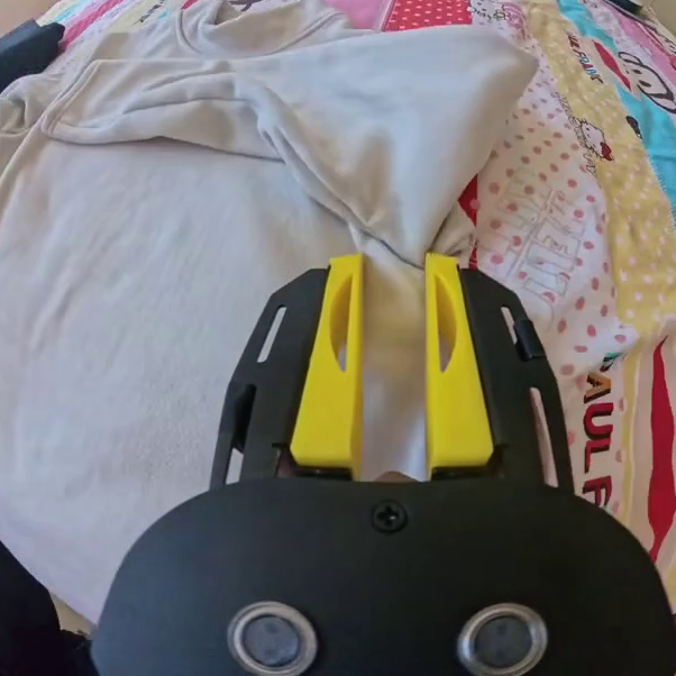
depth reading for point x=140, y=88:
0.211 meters
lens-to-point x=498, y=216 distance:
0.180 meters
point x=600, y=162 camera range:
0.198 meters
